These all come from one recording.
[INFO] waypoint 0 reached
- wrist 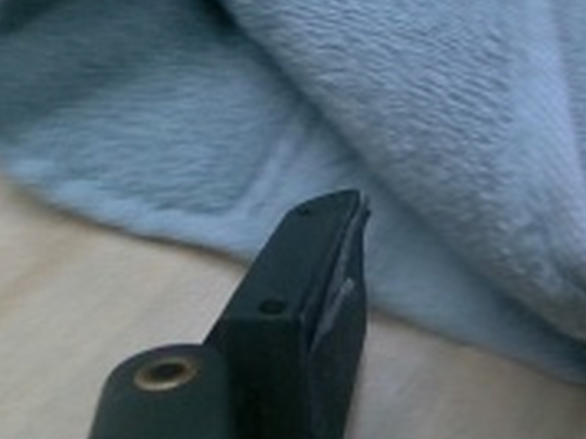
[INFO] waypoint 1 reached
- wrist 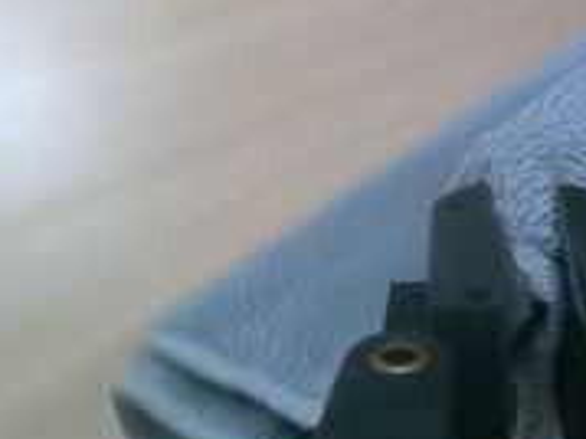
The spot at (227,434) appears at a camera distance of 213 mm.
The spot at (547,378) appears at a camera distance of 90 mm.
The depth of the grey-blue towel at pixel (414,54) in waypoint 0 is 96 mm.
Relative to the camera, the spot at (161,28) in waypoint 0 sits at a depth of 125 mm.
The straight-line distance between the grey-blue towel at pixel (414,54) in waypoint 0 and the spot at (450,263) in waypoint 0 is 31 mm.
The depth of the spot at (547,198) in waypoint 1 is 105 mm.
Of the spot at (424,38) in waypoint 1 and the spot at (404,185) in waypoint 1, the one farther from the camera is the spot at (424,38) in waypoint 1.
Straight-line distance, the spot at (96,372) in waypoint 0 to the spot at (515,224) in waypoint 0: 68 mm.
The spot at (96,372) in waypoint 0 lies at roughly 118 mm from the camera.
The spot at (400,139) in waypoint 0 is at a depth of 95 mm.
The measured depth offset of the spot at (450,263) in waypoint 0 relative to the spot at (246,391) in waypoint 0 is 33 mm.
